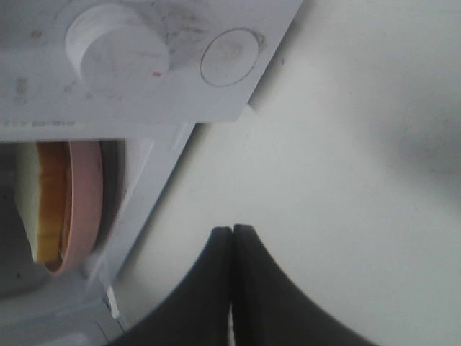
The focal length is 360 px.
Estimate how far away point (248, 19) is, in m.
0.177
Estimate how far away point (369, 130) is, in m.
0.184
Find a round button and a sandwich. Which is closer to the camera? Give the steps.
Round button: pixel (228, 55), depth ≈ 18.8 cm
Sandwich: pixel (36, 202), depth ≈ 32.0 cm
Depths: 18.8 < 32.0
Closer: round button
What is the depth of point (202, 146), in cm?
29.8
